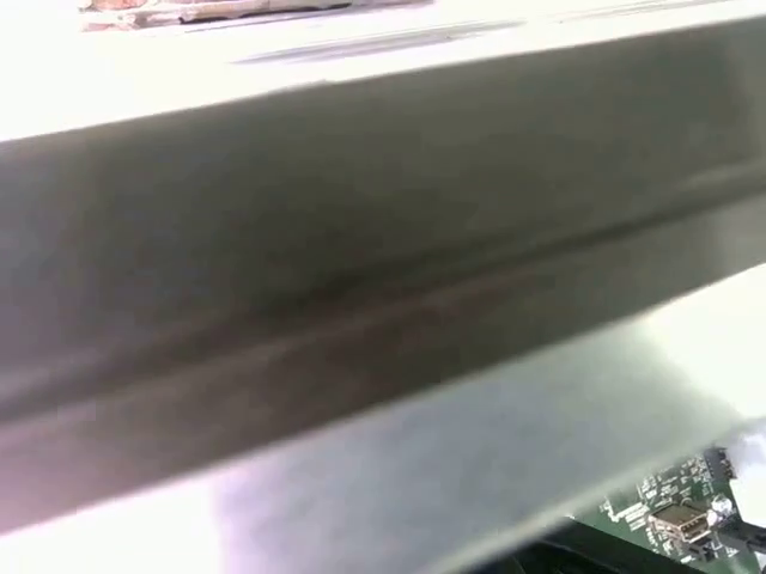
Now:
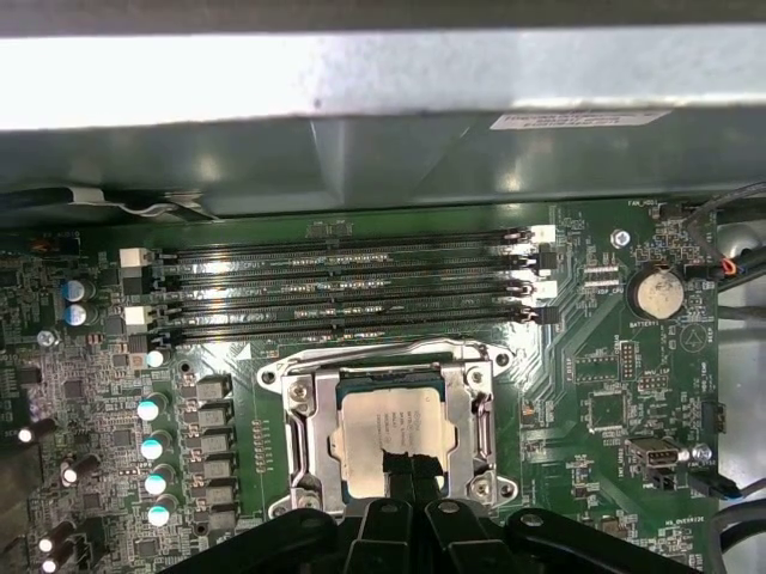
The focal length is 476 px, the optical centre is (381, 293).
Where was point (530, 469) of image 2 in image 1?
out of view
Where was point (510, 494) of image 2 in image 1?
out of view
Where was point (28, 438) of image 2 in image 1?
out of view
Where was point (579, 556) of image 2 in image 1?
on the gripper
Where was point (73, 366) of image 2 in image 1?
out of view
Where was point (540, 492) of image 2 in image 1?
out of view
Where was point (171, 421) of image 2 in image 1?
out of view
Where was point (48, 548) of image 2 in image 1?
out of view
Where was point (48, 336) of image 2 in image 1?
out of view
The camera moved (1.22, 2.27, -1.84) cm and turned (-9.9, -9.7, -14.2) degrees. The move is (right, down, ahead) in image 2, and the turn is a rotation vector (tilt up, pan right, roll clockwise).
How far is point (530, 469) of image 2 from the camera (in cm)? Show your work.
Same point in image 1: out of view, so can't triangulate
Estimated depth ~ 20.1 cm
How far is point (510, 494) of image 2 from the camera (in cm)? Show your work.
Same point in image 1: out of view, so can't triangulate
Estimated depth ~ 20.0 cm
